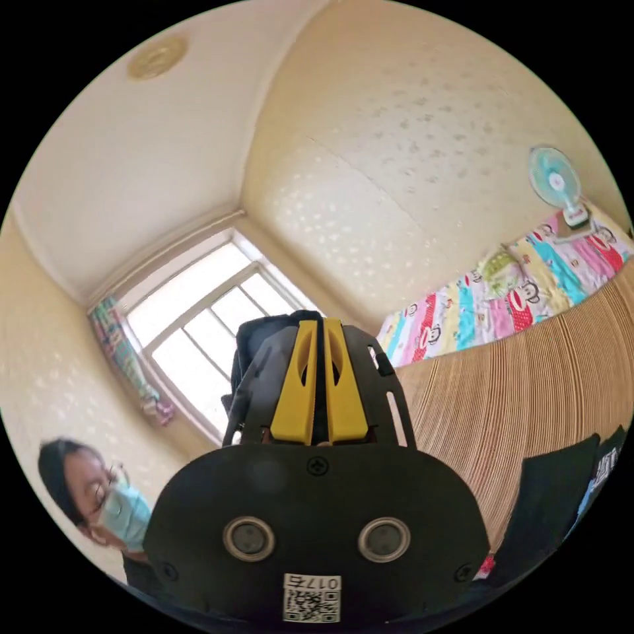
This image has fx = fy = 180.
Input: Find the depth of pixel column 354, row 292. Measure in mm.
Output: About 2345 millimeters
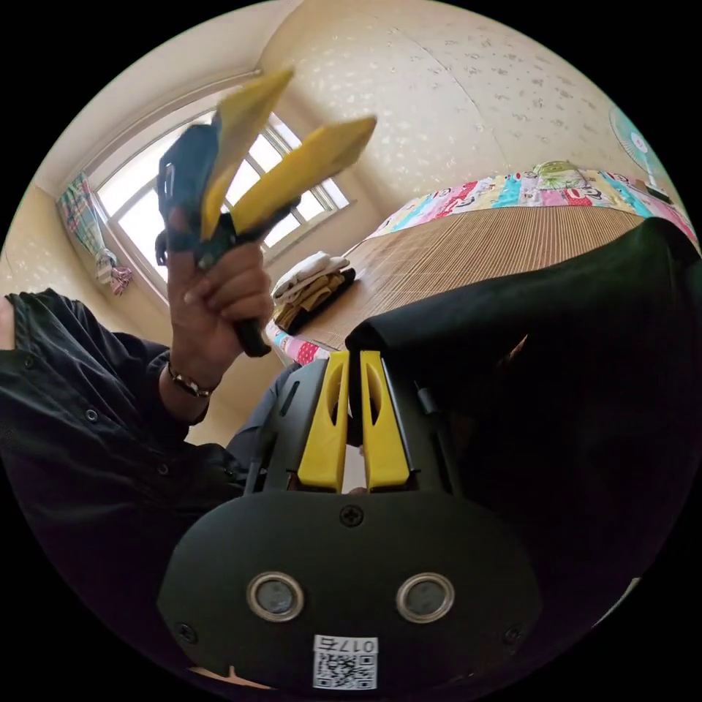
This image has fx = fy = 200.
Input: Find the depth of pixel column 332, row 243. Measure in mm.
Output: About 1848 millimeters
